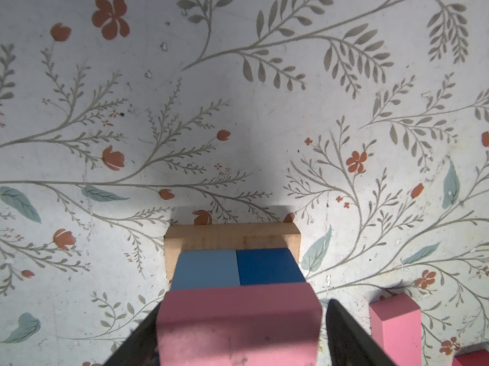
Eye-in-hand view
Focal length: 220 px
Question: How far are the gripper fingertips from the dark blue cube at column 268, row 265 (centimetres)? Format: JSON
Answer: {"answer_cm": 2.3}

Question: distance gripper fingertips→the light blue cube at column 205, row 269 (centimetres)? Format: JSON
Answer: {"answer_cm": 2.6}

